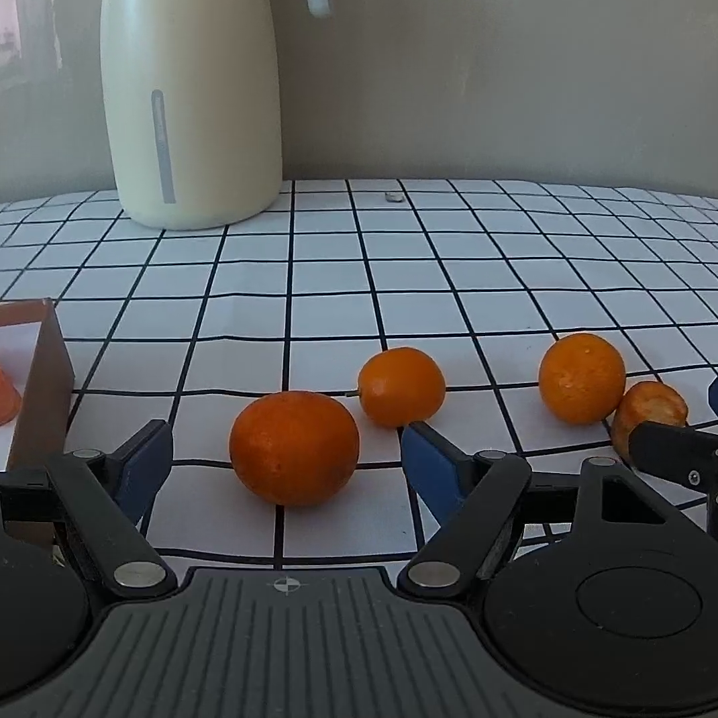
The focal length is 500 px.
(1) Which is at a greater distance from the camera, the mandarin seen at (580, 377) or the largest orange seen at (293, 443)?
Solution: The mandarin.
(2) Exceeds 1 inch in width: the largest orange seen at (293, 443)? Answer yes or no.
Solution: Yes.
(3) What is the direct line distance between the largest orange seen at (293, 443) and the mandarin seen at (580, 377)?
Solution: 119 millimetres.
